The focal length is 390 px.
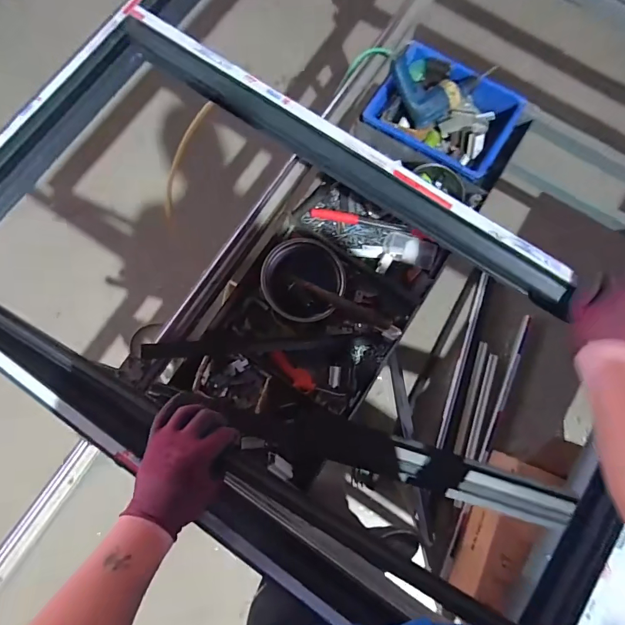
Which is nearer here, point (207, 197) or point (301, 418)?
point (301, 418)

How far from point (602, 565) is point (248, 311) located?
83.8cm

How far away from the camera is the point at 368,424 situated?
1.511 m

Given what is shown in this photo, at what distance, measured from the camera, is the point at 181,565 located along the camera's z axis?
141.3cm

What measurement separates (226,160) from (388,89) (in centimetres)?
82.8

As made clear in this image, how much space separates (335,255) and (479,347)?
892 mm

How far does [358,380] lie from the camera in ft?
3.279

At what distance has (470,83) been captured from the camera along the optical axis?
104.4cm

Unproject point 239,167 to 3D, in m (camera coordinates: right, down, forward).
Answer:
(-0.316, -0.630, 1.709)

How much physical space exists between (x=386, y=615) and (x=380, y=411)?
0.963m

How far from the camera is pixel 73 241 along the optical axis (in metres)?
1.764

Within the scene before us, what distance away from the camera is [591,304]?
1.931 feet

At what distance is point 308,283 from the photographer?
0.996m

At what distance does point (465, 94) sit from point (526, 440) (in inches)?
47.63

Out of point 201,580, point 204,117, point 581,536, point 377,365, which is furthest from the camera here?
point 204,117

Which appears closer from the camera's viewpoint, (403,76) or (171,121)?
(403,76)

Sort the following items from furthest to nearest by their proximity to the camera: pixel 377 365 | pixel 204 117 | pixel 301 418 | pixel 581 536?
pixel 204 117 → pixel 377 365 → pixel 301 418 → pixel 581 536

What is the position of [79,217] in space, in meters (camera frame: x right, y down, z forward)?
(-1.044, -0.427, 1.757)

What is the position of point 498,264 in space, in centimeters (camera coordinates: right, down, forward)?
(31.2, -8.1, 65.9)

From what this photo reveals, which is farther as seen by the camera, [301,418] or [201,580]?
[201,580]

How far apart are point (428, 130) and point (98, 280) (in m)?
1.517

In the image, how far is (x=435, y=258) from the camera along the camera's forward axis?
3.426 ft

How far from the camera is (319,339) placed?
3.454 feet
